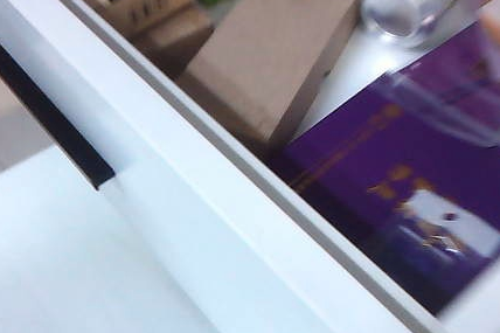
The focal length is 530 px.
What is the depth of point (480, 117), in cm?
36.1
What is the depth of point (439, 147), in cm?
34.1
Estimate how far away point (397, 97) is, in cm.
36.8
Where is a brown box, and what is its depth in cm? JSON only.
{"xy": [256, 74], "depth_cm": 37.0}
